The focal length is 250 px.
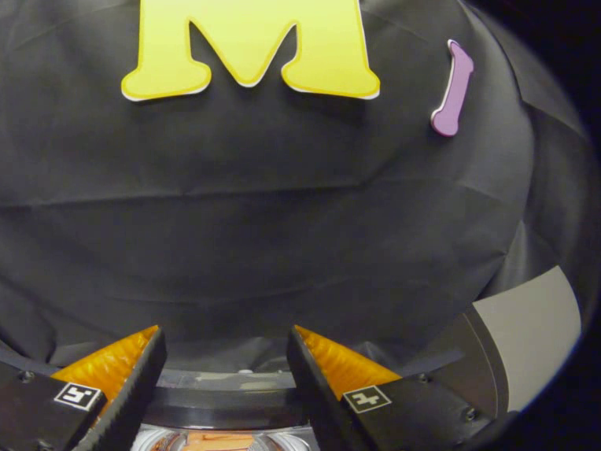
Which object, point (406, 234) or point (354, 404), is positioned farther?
point (406, 234)

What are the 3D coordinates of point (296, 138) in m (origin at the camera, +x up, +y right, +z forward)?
(0.143, 0.000, 0.350)

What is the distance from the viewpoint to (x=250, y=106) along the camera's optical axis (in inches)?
11.62

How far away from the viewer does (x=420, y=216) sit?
1.935 ft

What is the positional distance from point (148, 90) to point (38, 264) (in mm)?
495

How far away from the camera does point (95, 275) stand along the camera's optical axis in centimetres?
39.1

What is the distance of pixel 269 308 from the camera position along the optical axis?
0.63 meters

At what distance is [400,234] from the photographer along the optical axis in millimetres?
602

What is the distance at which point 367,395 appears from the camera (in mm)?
72

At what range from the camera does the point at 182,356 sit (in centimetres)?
69.8

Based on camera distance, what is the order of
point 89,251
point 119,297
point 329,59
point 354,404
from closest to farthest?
point 354,404, point 329,59, point 89,251, point 119,297

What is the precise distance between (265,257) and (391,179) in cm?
31.2

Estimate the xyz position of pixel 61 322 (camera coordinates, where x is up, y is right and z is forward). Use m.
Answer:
(-0.348, -0.701, 0.452)

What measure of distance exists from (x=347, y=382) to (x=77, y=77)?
1.432 feet

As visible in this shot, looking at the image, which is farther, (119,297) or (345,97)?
(119,297)

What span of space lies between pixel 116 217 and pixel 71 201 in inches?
3.52

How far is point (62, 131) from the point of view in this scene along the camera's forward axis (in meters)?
0.21
